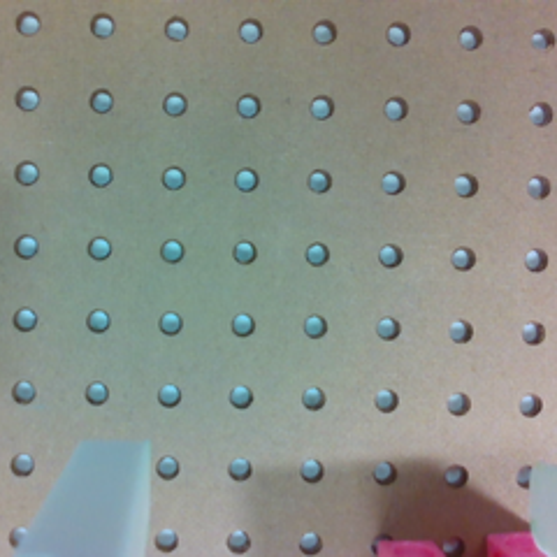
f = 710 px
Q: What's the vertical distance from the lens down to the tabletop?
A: ~23.5cm
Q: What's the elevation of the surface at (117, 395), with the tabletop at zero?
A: ~0.0cm
